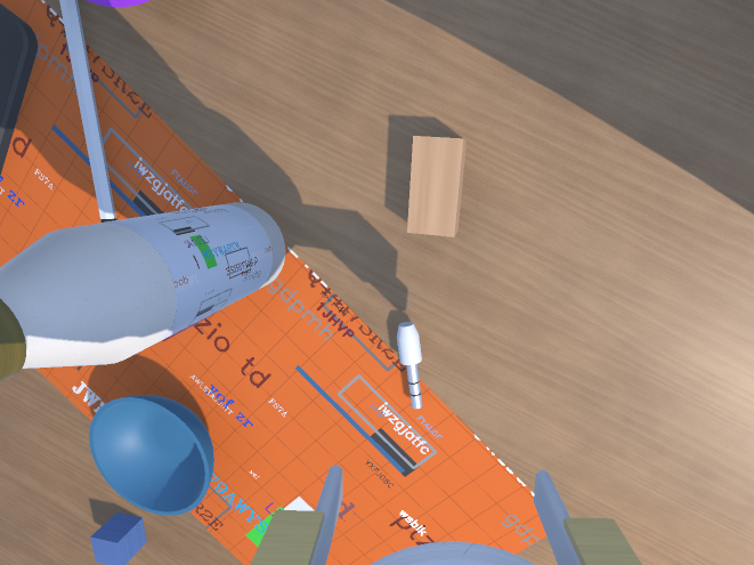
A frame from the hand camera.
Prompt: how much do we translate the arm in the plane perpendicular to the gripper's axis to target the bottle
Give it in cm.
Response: 10.6cm to the left / 7.8cm up

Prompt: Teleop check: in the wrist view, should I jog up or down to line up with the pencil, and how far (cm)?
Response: 16.1cm up

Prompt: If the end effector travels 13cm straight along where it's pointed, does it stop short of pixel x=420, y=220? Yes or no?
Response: no

